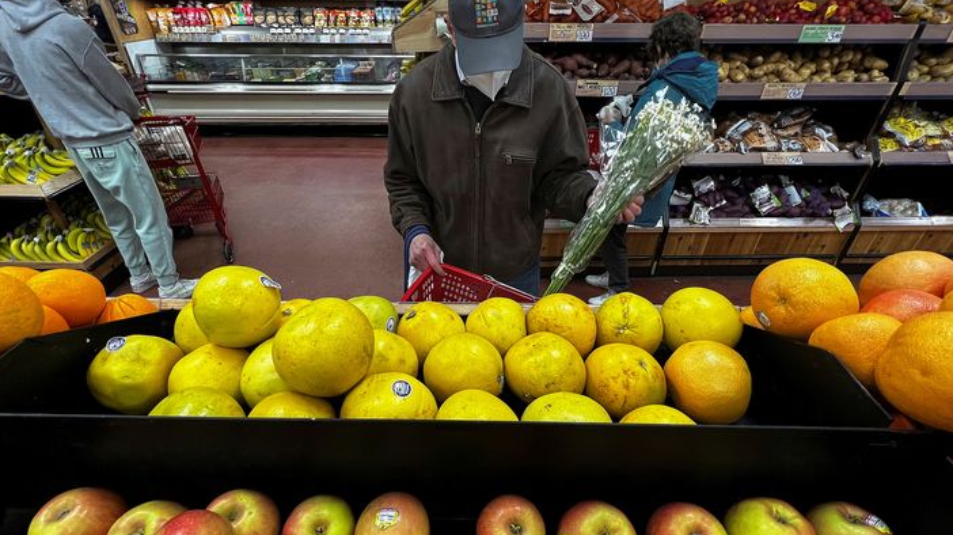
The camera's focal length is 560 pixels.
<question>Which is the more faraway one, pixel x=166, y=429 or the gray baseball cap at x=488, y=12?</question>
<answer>gray baseball cap at x=488, y=12</answer>
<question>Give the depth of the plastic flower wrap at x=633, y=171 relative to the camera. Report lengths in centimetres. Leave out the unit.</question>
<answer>92.9</answer>
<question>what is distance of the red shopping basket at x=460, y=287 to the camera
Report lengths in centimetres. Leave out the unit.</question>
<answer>119.5</answer>
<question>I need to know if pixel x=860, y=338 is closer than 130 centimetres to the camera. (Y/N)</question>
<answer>Y</answer>
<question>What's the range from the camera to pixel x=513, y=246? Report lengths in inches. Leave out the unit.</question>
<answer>52.0</answer>
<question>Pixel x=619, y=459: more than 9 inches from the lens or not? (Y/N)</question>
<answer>Y</answer>
